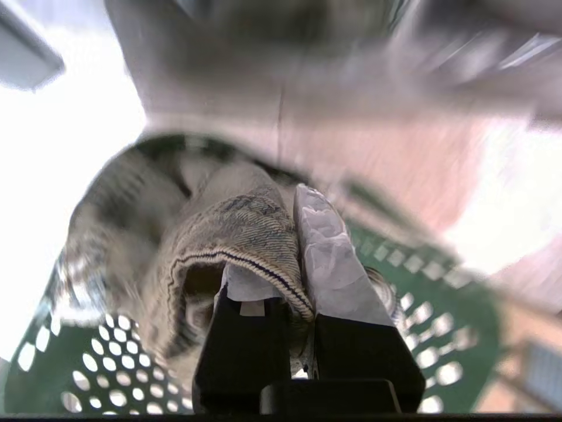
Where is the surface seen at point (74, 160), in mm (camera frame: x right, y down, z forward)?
(-289, -71, 518)

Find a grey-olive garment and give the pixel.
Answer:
(229, 235)

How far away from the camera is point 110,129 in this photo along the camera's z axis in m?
0.518

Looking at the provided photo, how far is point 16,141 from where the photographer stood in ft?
1.625

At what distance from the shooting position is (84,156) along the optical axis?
0.522 metres

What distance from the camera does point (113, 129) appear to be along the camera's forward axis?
51.8 cm

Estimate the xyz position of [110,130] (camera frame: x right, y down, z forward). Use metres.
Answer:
(-0.236, -0.112, 0.519)

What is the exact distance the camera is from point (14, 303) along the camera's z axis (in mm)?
516

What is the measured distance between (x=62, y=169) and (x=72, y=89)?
4.27 inches

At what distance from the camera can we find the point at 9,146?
49.4 centimetres

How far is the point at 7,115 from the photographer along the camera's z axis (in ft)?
1.601

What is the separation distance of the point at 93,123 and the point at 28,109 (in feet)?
0.275

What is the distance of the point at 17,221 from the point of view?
50.7cm
